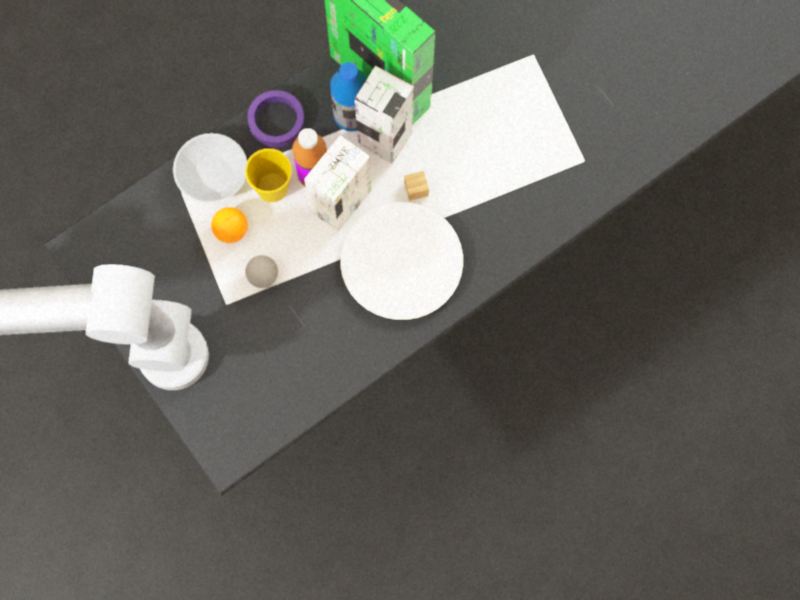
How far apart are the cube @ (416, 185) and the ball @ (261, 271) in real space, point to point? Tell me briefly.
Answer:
About 0.31 m, straight-line.
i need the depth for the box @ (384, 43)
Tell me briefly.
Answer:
Somewhere near 2.27 m.
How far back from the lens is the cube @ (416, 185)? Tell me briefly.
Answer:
Its depth is about 2.44 m.
